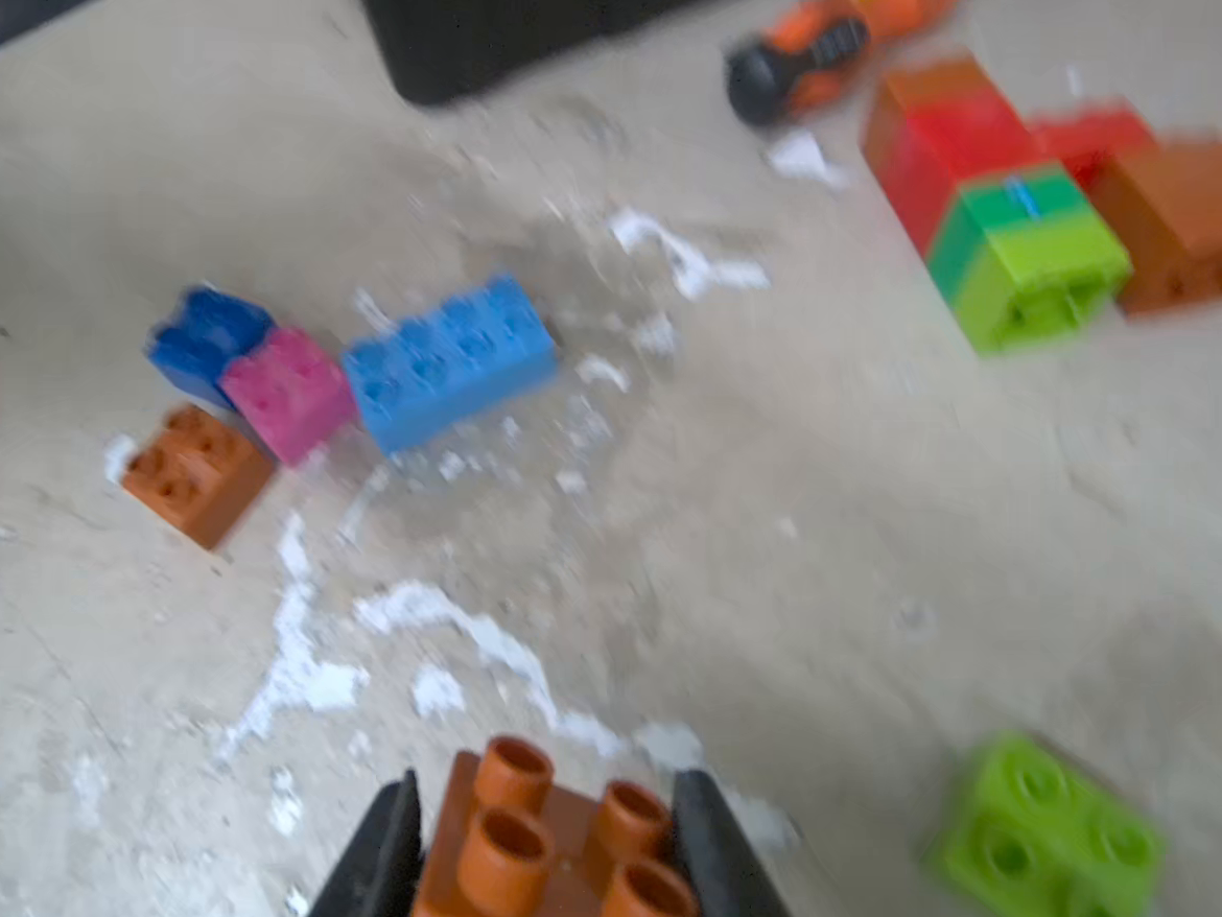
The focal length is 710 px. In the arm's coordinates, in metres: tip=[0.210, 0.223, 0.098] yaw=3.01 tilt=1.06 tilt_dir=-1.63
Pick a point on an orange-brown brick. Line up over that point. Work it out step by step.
Orange-brown brick: pixel (557, 910)
Where the gripper would land: (538, 819)
Gap right in the picture ~ 0.004 m
Gap up in the picture ~ -0.010 m
Picture right, in the arm's axes = (cos(yaw), sin(yaw)) = (cos(3.01), sin(3.01)) = (-0.991, 0.131)
Picture up, in the arm's axes = (-sin(yaw), cos(yaw)) = (-0.131, -0.991)
Move = gap right * picture right + gap up * picture up = 0.004 * (-0.991, 0.131) + (-0.010) * (-0.131, -0.991) = (-0.003, 0.010) m
Target = tip + move = (0.210, 0.223) + (-0.003, 0.010) = (0.207, 0.233) m
Length of the move = sqrt((-0.003)**2 + 0.010**2) = 0.010 m
Lined up to begin with (within 0.02 m)? 0.010 < 0.02, so yes
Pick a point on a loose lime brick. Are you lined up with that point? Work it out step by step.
Loose lime brick: pixel (1050, 856)
Where the gripper would land: (538, 819)
Gap right in the picture ~ 0.096 m
Gap up in the picture ~ 0.002 m
Picture right, in the arm's axes = (cos(yaw), sin(yaw)) = (cos(3.01), sin(3.01)) = (-0.991, 0.131)
Picture up, in the arm's axes = (-sin(yaw), cos(yaw)) = (-0.131, -0.991)
Move = gap right * picture right + gap up * picture up = 0.096 * (-0.991, 0.131) + 0.002 * (-0.131, -0.991) = (-0.095, 0.011) m
Target = tip + move = (0.210, 0.223) + (-0.095, 0.011) = (0.115, 0.234) m
Length of the move = sqrt((-0.095)**2 + 0.011**2) = 0.096 m
Lined up (within 0.02 m)? 0.096 >= 0.02, so no
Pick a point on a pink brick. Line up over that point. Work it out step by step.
Pink brick: pixel (284, 390)
Where the gripper would land: (538, 819)
Gap right in the picture ~ -0.093 m
Gap up in the picture ~ 0.124 m
Picture right, in the arm's axes = (cos(yaw), sin(yaw)) = (cos(3.01), sin(3.01)) = (-0.991, 0.131)
Picture up, in the arm's axes = (-sin(yaw), cos(yaw)) = (-0.131, -0.991)
Move = gap right * picture right + gap up * picture up = -0.093 * (-0.991, 0.131) + 0.124 * (-0.131, -0.991) = (0.076, -0.135) m
Target = tip + move = (0.210, 0.223) + (0.076, -0.135) = (0.286, 0.088) m
Length of the move = sqrt(0.076**2 + (-0.135)**2) = 0.155 m
Lined up to begin with (within 0.02 m)? 0.155 >= 0.02, so no
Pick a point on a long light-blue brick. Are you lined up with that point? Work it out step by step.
Long light-blue brick: pixel (448, 373)
Where the gripper would land: (538, 819)
Gap right in the picture ~ -0.038 m
Gap up in the picture ~ 0.125 m
Picture right, in the arm's axes = (cos(yaw), sin(yaw)) = (cos(3.01), sin(3.01)) = (-0.991, 0.131)
Picture up, in the arm's axes = (-sin(yaw), cos(yaw)) = (-0.131, -0.991)
Move = gap right * picture right + gap up * picture up = -0.038 * (-0.991, 0.131) + 0.125 * (-0.131, -0.991) = (0.021, -0.129) m
Target = tip + move = (0.210, 0.223) + (0.021, -0.129) = (0.231, 0.094) m
Length of the move = sqrt(0.021**2 + (-0.129)**2) = 0.131 m
Lined up (within 0.02 m)? 0.131 >= 0.02, so no
